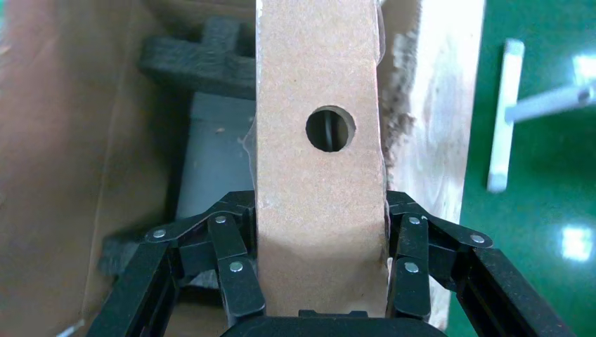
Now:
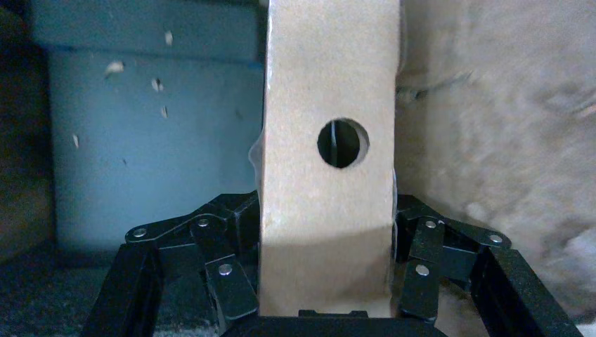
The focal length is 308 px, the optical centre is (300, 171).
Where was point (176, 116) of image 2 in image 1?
[245, 156]
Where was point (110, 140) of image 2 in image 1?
[211, 164]
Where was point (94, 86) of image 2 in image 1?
[208, 137]
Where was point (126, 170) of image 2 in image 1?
[215, 182]
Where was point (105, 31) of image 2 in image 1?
[219, 112]
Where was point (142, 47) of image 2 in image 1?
[235, 120]
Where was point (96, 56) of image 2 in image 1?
[212, 123]
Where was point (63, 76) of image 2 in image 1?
[195, 131]
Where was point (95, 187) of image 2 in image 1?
[198, 189]
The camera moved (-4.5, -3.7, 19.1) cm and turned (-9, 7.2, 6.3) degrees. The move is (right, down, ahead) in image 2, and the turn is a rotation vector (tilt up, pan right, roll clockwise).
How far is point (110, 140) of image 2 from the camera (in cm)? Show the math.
Same point in image 1: (211, 164)
Lens distortion: small
Without the rotation = (211, 164) rotated by (9, -7.2, -6.3) degrees = (163, 126)
Shift in x = 163 - 110 = 53 px
Pixels from centre = 163 - 300 = -137 px
Depth = (focal length × move right - pixels from centre × move ahead) / shift = (308 × (-4.5) - (-137) × 19.1) / 53 = (-1386 - (-2616.7)) / 53 = 1230.7 / 53 = 23.2 cm
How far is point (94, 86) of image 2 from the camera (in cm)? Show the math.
Same point in image 1: (208, 137)
Lens distortion: small
Without the rotation = (208, 137) rotated by (9, -7.2, -6.3) degrees = (154, 97)
Shift in x = 154 - 94 = 60 px
Pixels from centre = 154 - 300 = -146 px
Depth = (focal length × move right - pixels from centre × move ahead) / shift = (308 × (-4.5) - (-146) × 19.1) / 60 = (-1386 - (-2788.6)) / 60 = 1402.6 / 60 = 23.4 cm
